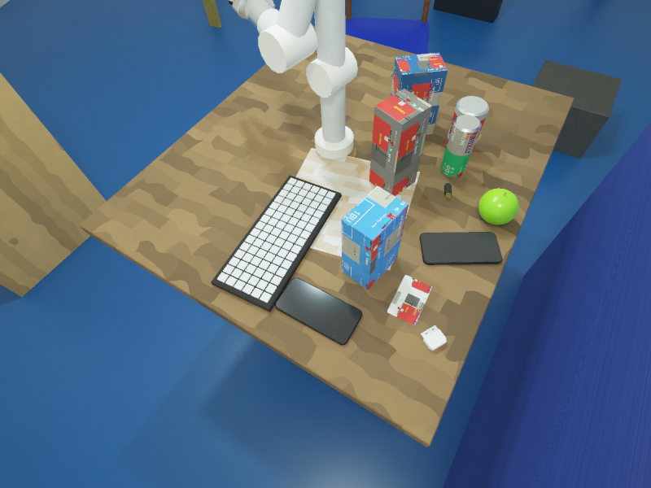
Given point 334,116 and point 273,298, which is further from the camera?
point 334,116

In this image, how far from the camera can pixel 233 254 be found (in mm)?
743

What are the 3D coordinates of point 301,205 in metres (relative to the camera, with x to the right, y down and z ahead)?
(-0.051, -0.082, 0.799)

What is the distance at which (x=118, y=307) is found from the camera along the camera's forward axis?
1.612 m

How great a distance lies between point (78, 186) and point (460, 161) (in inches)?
63.89

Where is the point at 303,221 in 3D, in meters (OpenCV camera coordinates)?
(-0.044, -0.046, 0.775)

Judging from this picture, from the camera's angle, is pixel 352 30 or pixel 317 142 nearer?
pixel 317 142

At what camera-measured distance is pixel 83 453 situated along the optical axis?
1.310m

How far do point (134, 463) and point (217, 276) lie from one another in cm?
99.6

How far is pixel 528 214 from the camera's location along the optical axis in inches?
70.03

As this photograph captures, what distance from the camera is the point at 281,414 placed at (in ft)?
4.429

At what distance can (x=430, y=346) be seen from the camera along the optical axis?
62.9cm

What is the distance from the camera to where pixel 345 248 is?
648 millimetres

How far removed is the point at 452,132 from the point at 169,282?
63.5cm

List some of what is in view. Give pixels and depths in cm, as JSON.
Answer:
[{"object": "card", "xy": [409, 299], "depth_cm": 68.8}, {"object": "plug", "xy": [434, 337], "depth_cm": 63.5}, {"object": "box", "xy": [372, 236], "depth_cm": 56.7}, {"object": "keyboard", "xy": [277, 242], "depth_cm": 74.9}]

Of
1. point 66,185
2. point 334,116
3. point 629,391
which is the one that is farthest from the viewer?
point 66,185

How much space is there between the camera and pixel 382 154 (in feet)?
2.464

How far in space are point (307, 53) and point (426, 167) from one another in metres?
0.369
